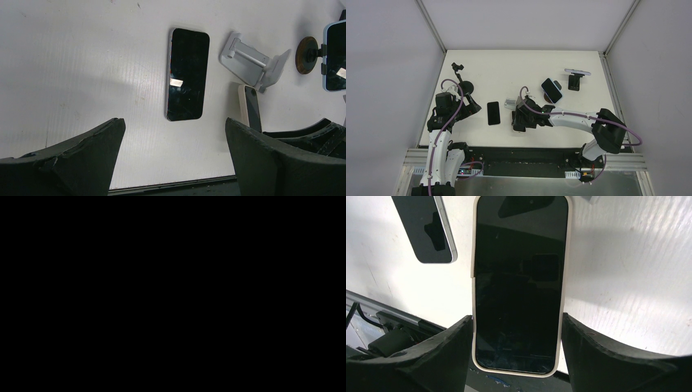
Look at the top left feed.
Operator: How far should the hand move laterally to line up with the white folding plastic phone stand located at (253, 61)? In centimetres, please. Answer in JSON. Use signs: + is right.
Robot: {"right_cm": 15.4}
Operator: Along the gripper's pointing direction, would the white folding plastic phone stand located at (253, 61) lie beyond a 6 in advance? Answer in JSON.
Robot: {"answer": true}
